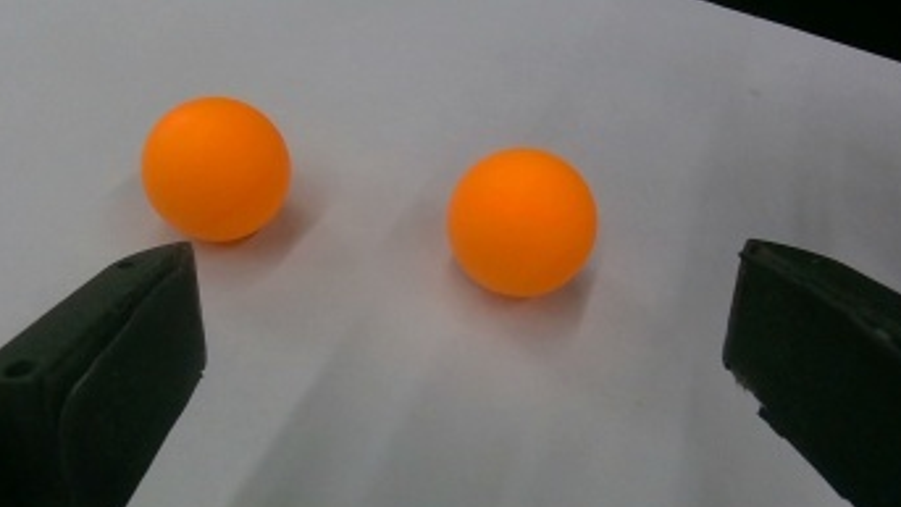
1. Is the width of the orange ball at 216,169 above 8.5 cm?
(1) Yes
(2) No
(2) No
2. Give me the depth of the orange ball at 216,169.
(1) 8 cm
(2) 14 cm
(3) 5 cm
(2) 14 cm
